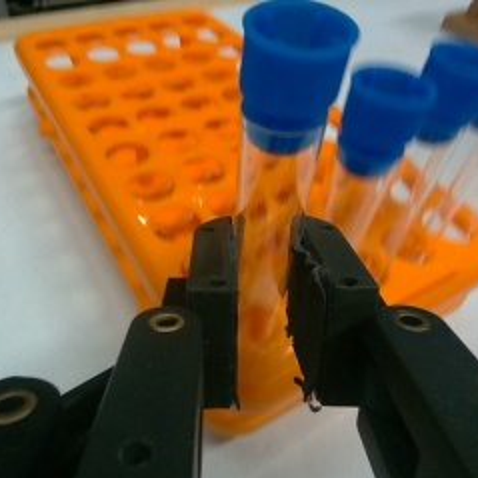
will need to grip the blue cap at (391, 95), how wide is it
Maybe 0.6 in.
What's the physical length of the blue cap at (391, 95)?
It measures roughly 0.8 in.
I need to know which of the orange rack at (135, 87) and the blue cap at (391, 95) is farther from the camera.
The orange rack, I'd say.
